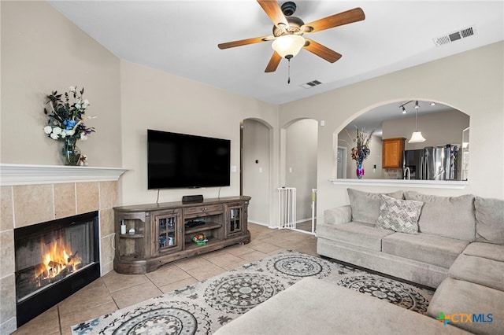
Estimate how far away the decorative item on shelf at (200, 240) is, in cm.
339.1
